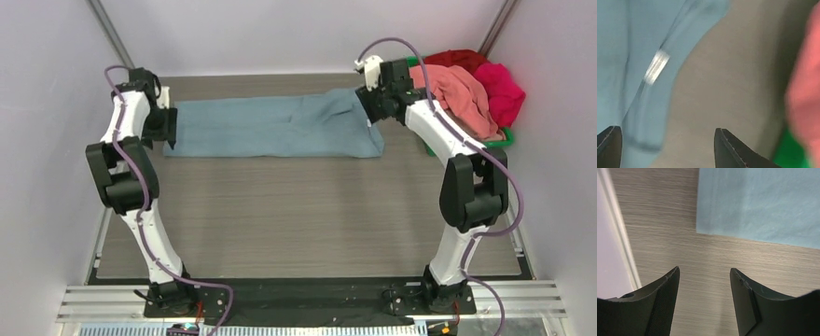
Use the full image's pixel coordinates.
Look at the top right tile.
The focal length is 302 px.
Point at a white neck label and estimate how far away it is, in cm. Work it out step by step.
Location: (655, 65)
Edges: (647, 83), (665, 51)
Apparent size = √((665 - 647)² + (83 - 51)²) = 37 px
True size ≈ 3.5 cm
Distance from the camera = focal length × true size / apparent size = 302 × 3.5 / 37 = 28.6 cm
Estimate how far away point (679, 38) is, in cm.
29.3
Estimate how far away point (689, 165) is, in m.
0.31
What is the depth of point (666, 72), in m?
0.29
